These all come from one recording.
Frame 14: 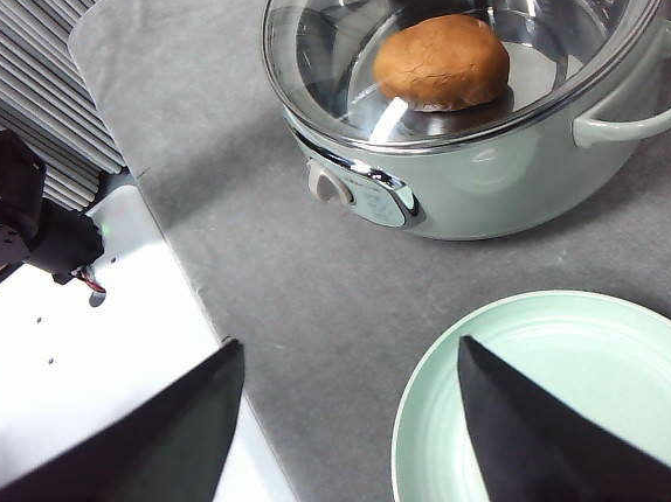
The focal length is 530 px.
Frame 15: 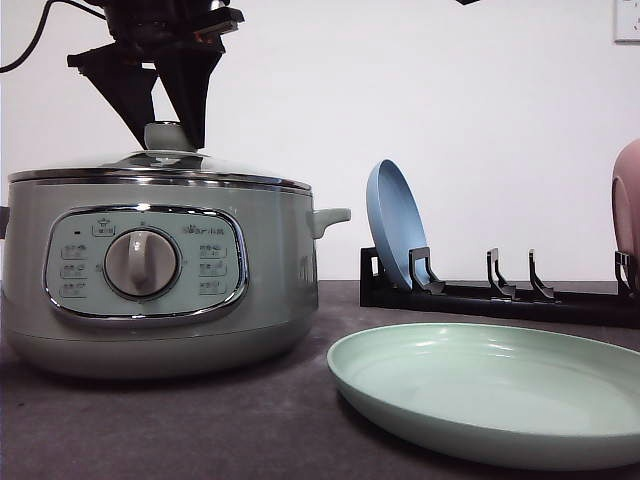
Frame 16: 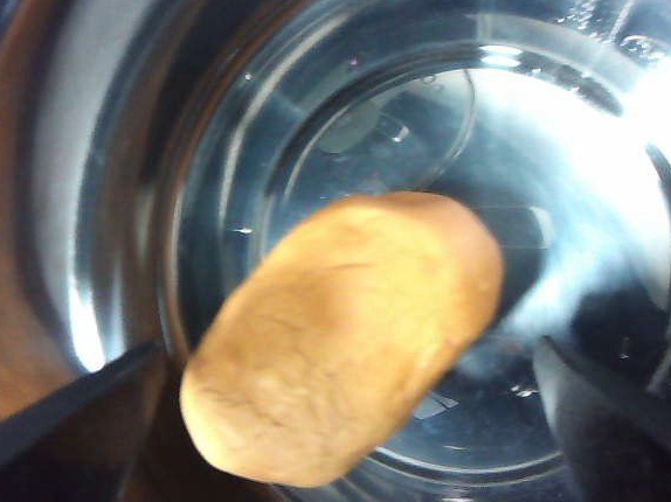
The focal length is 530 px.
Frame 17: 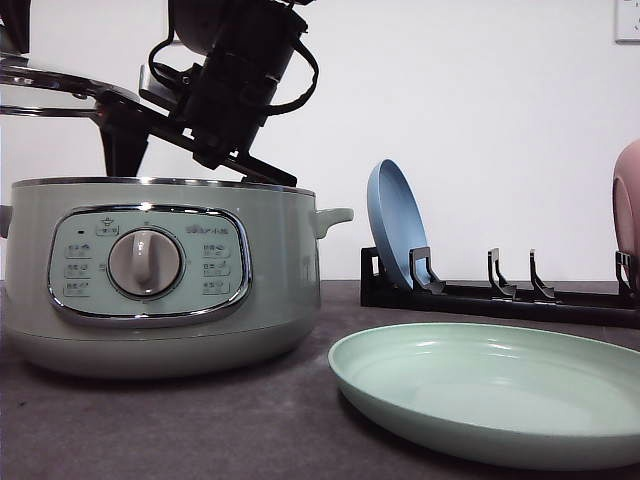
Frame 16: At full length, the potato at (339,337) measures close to 78 mm.
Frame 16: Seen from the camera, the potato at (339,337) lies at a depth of 108 mm.
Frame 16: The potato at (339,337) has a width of 45 mm.
